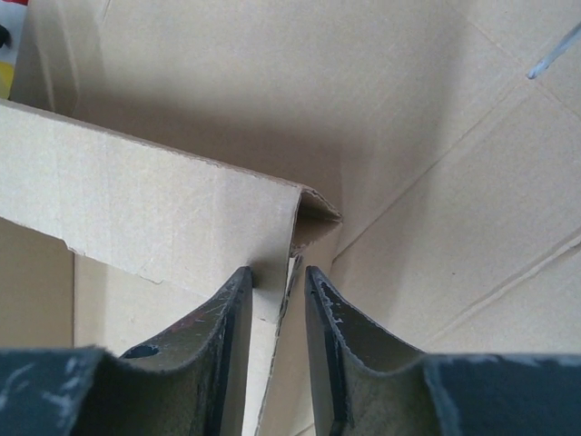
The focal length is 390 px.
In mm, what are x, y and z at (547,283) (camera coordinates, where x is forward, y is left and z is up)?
(159, -105, -27)

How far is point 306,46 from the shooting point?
180 mm

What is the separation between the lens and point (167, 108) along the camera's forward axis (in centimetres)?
22.2

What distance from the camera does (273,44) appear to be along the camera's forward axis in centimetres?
18.6

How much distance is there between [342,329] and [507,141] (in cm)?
11.5

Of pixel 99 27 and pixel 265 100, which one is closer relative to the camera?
pixel 265 100

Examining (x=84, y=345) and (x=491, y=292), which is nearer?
(x=491, y=292)

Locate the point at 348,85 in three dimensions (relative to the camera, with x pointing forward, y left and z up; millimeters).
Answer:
(177, -26, 60)

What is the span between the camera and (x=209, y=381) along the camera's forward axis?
0.206ft

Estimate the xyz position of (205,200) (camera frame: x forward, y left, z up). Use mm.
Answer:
(146, 31, 7)

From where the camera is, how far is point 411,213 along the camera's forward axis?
0.18 meters

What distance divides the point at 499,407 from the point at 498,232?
0.493 ft

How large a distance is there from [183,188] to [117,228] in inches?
1.61

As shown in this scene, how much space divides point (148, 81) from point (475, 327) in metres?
0.21

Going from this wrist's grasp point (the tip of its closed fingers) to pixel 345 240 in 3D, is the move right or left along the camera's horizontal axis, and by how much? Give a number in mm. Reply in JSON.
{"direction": "right", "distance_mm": 31}

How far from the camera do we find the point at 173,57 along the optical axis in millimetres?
212

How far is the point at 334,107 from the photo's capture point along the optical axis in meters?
0.18

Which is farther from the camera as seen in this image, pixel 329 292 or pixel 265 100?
pixel 265 100

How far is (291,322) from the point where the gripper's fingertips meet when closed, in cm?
2.1

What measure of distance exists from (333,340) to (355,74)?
5.13 inches

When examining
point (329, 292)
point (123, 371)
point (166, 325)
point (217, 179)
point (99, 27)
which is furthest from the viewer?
point (166, 325)

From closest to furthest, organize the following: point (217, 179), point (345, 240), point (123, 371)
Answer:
point (123, 371)
point (217, 179)
point (345, 240)

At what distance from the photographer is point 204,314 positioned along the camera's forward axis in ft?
0.32

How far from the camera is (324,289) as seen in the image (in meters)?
0.12

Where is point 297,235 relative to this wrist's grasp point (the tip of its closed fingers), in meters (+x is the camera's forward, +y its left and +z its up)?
(0.010, -0.007, 0.014)

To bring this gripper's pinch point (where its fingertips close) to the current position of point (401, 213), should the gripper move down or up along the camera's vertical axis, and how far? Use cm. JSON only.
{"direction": "up", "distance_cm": 2.4}

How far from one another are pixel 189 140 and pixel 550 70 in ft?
0.56
